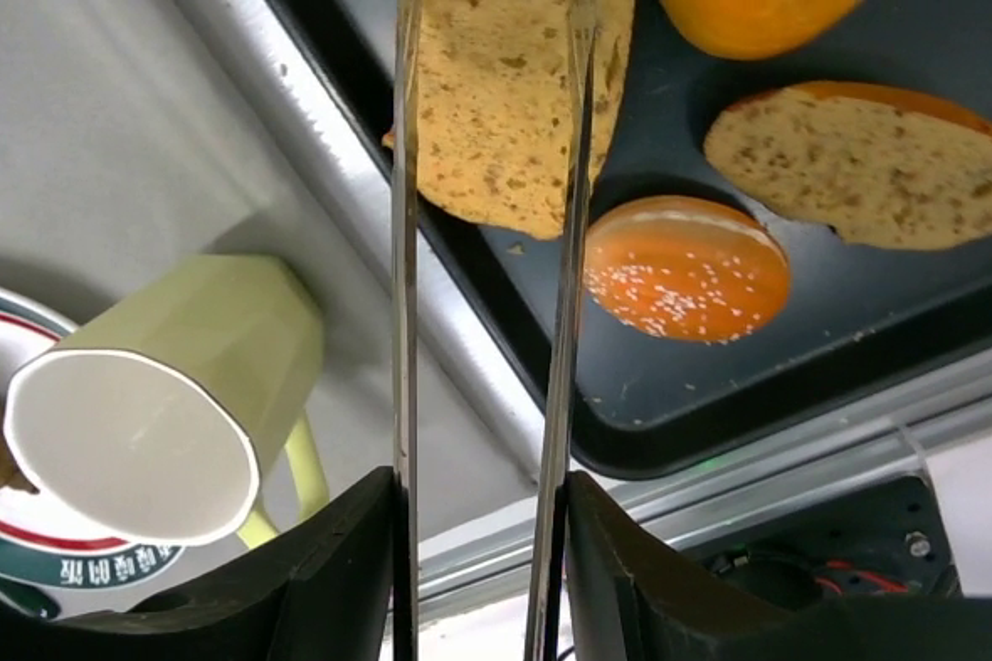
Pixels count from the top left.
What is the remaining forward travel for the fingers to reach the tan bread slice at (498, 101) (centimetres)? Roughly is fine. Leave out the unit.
14
